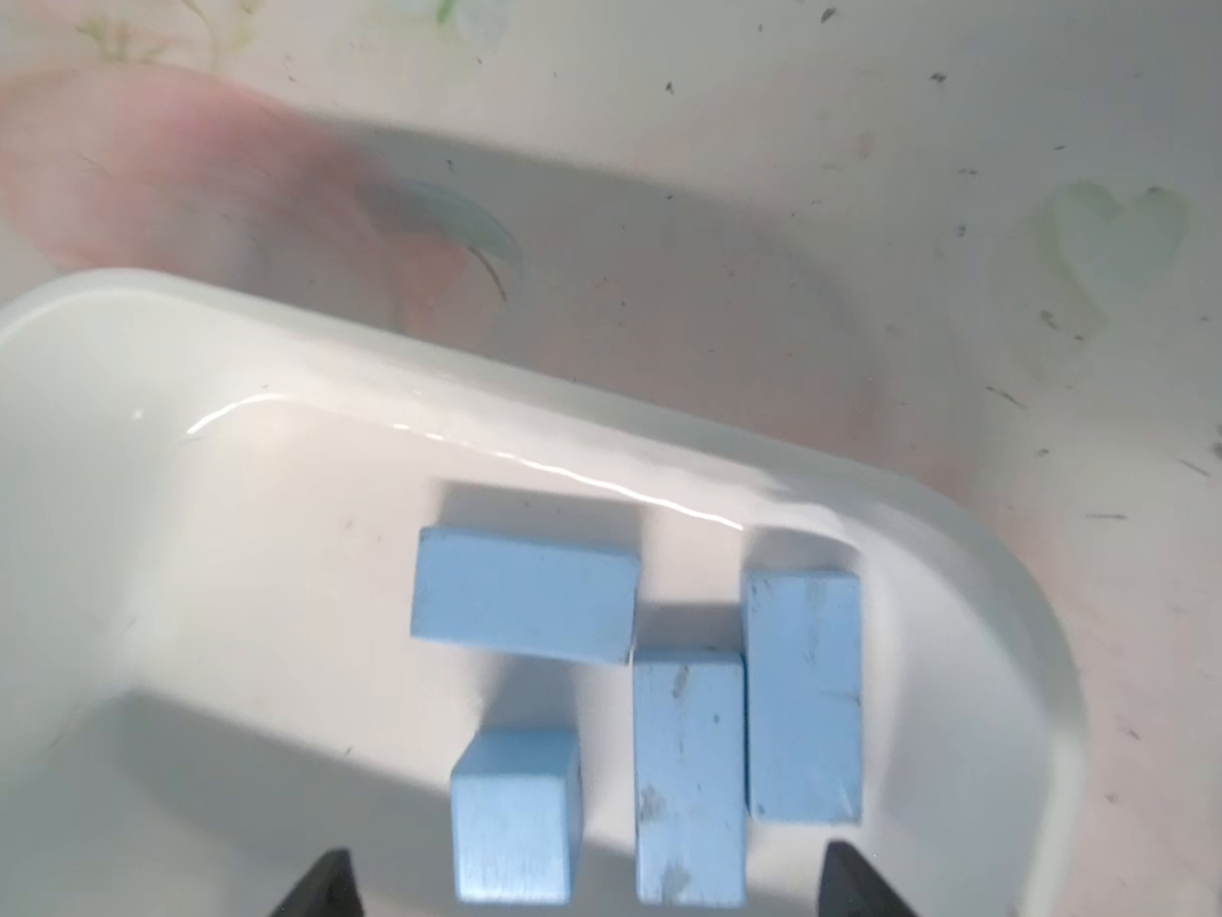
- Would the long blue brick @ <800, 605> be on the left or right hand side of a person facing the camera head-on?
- Left
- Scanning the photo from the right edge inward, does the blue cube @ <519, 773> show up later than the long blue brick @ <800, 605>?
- Yes
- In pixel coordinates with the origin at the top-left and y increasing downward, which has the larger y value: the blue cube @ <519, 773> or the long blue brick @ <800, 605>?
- The blue cube
